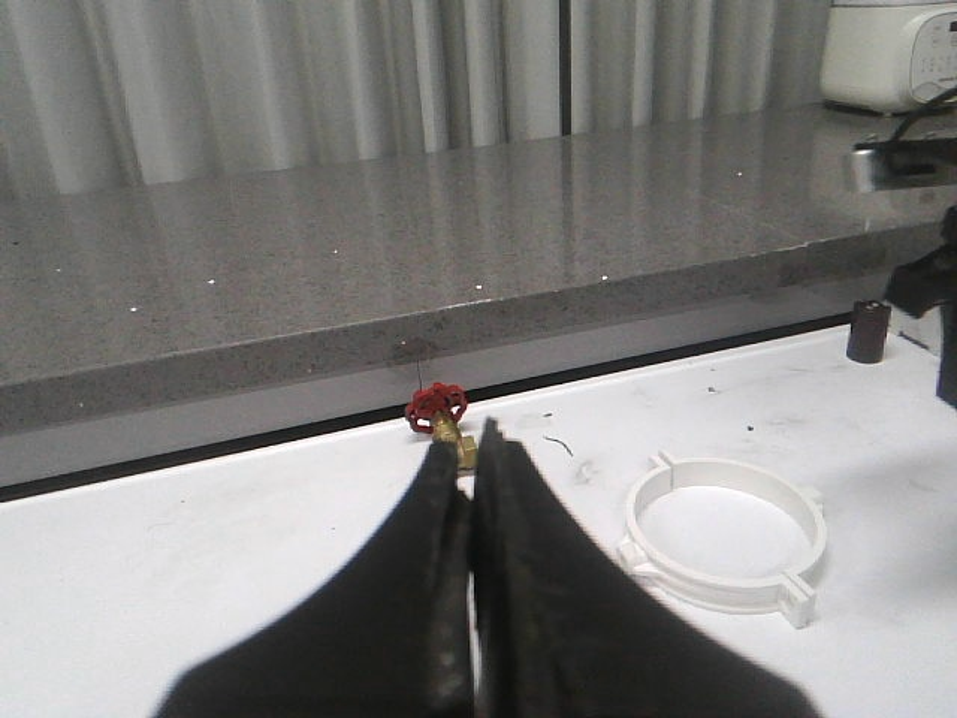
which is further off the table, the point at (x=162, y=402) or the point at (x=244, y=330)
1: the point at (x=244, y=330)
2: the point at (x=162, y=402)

1

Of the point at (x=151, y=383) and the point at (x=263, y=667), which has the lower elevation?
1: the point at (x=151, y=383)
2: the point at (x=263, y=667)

1

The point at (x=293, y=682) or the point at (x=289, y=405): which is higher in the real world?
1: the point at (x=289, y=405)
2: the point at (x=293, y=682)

2

